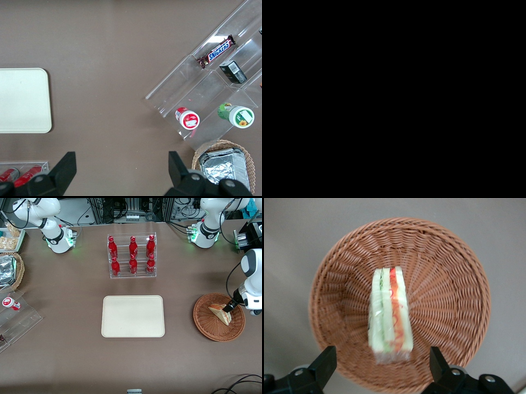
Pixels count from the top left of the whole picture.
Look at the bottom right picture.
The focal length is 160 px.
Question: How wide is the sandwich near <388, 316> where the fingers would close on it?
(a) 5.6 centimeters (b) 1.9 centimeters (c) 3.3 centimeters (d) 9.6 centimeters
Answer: a

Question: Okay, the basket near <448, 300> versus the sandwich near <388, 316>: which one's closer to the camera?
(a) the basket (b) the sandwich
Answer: b

